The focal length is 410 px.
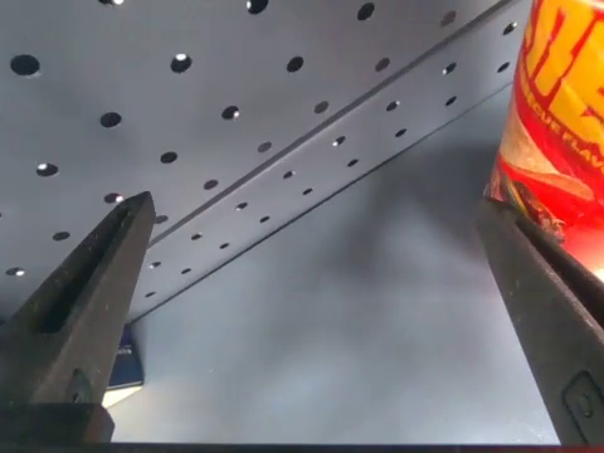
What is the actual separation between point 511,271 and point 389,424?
8.5cm

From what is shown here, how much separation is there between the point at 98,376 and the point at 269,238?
0.118m

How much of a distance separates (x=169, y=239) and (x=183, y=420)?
0.083m

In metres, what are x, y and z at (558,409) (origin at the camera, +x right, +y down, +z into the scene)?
(0.054, 0.039, 0.089)

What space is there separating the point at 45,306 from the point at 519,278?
0.108 meters

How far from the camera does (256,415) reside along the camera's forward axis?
0.173m

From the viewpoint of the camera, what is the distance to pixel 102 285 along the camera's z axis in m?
0.087

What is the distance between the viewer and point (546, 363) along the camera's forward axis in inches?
3.65

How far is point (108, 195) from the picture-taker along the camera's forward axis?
0.446 ft

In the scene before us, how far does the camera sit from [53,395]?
0.224ft

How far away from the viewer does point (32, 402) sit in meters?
0.063

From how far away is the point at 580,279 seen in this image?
0.092 meters

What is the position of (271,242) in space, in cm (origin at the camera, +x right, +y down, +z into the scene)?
(-1.5, 0.7, 19.6)

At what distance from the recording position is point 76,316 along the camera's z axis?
0.078m

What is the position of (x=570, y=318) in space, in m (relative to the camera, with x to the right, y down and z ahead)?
(0.055, 0.019, 0.086)

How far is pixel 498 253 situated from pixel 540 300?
0.067ft

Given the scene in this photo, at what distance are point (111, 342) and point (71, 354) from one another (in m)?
0.018

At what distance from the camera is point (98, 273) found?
8.8 cm
